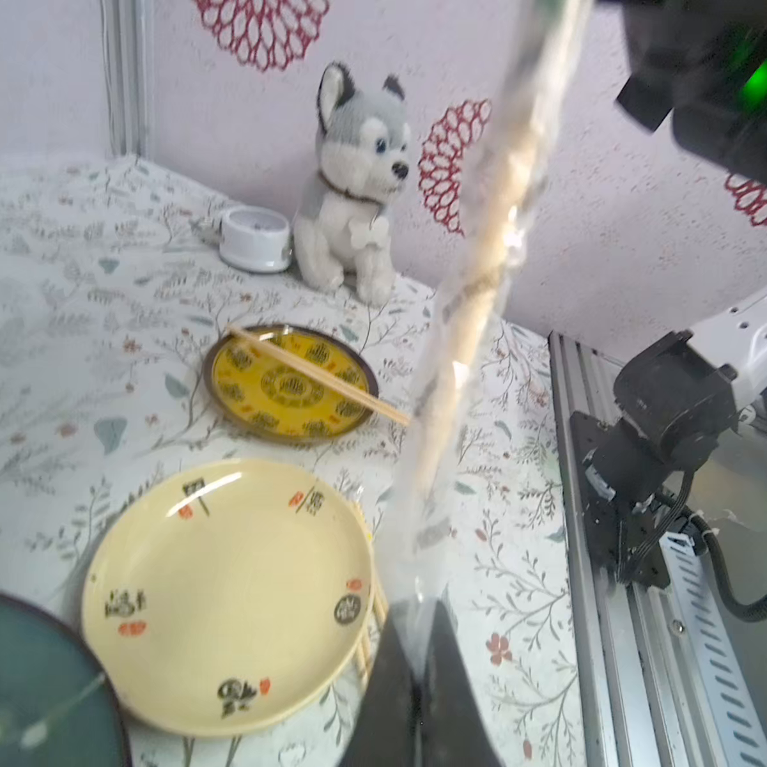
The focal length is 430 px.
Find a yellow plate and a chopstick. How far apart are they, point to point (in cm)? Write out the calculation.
Yellow plate: pixel (229, 579), depth ≈ 25.0 cm
Chopstick: pixel (297, 363), depth ≈ 39.0 cm
Offset across the image ≈ 12.3 cm
Depth offset = 39.0 − 25.0 = 14.0 cm
Distance = √(offset across the image² + depth offset²) = √(12.3² + 14.0²) = 18.6 cm
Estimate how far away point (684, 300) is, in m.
0.638
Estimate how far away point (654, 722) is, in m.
0.282
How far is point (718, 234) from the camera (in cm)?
58.9
